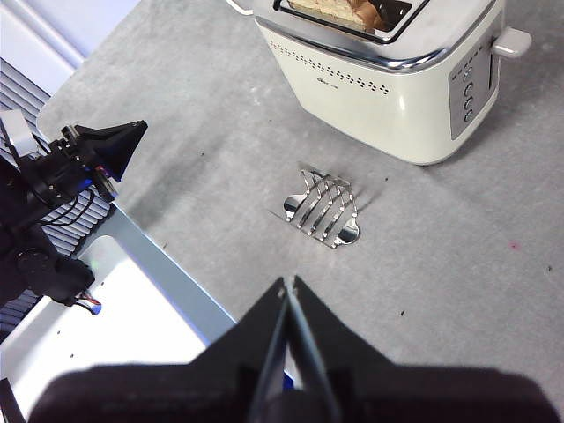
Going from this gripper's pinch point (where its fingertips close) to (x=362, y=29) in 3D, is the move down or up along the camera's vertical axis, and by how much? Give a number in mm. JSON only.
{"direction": "up", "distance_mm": 192}

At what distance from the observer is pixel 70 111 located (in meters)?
0.80

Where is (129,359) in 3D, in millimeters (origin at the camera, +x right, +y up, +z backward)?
(-213, -201, -536)

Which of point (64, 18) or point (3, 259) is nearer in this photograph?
point (3, 259)

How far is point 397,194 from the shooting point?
0.47 meters

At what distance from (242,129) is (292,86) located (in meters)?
0.13

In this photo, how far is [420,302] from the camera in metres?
0.41

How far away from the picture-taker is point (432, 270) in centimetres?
42.3

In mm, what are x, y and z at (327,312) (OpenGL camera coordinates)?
(10, -26, -102)

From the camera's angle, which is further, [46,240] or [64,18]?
[64,18]

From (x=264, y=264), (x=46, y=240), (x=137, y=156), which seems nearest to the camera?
(x=264, y=264)

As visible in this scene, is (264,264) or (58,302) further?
(58,302)

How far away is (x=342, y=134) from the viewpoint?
0.54m

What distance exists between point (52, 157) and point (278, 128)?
293 mm

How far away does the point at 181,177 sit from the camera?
0.62m

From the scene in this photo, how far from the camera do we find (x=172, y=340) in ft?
1.73

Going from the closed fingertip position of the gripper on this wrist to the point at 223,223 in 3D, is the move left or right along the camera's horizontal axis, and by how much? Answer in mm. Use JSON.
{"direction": "left", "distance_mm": 92}

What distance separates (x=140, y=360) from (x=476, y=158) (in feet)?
1.61

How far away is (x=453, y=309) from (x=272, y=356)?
36.0 cm

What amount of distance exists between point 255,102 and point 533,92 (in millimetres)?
376

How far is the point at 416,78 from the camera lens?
0.34 meters

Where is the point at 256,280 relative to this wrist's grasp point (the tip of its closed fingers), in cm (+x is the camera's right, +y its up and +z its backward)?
(-4.1, -5.8, -37.2)

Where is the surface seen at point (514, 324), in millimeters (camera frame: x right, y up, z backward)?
(212, -108, -376)

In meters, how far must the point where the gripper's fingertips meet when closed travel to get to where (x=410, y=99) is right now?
0.29

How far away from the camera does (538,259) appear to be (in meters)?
0.39

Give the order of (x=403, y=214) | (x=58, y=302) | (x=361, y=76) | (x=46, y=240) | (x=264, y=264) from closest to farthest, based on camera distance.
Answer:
(x=361, y=76)
(x=403, y=214)
(x=264, y=264)
(x=46, y=240)
(x=58, y=302)

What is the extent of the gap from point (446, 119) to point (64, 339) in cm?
59.1
